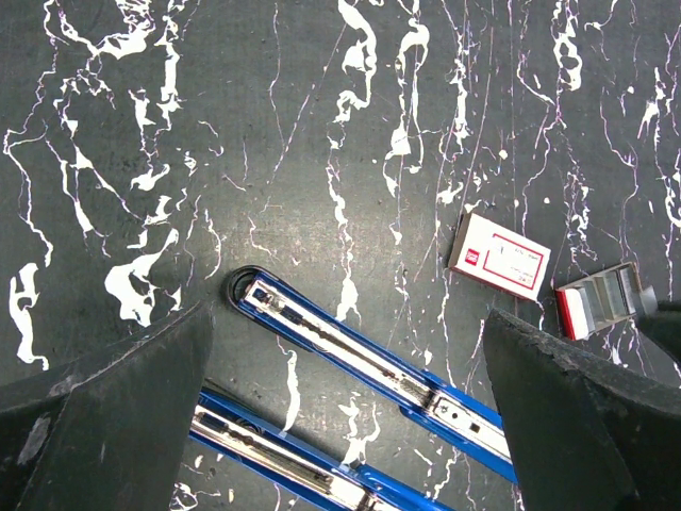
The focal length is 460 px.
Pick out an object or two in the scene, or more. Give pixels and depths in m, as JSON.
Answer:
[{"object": "silver channel", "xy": [366, 357], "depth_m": 0.268}, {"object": "box", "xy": [499, 256], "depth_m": 0.311}]

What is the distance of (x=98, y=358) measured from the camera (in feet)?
0.334

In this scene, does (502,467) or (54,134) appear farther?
(502,467)

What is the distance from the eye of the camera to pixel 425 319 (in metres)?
0.306

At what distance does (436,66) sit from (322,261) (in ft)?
0.514

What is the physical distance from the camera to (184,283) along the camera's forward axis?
26.6 cm

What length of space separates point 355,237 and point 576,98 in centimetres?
20.9

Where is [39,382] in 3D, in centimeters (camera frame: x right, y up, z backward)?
(-5.7, -2.4, -8.7)

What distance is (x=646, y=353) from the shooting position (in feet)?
1.171

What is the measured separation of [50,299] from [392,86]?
24.1cm

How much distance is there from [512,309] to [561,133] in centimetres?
13.9

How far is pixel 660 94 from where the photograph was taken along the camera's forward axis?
0.371m

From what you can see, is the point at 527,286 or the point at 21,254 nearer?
the point at 21,254

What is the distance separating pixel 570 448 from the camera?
0.088 m

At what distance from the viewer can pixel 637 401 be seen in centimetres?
7.2

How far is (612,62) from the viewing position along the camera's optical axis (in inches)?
14.12

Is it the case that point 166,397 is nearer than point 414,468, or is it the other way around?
point 166,397

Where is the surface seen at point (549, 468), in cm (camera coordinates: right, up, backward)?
(4.6, -4.6, -9.8)
